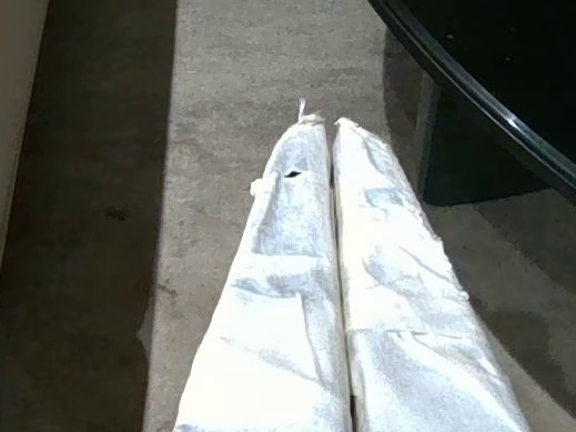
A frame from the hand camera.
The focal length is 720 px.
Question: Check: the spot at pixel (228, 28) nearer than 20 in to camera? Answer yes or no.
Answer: No

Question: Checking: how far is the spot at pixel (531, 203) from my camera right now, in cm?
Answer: Around 88.6 cm

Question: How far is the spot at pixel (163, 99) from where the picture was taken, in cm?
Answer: Around 89.3 cm

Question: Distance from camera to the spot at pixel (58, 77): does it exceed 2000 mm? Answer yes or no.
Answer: No

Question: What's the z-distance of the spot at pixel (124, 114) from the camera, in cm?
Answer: Around 87.8 cm

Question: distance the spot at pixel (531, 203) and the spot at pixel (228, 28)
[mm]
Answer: Around 448 mm

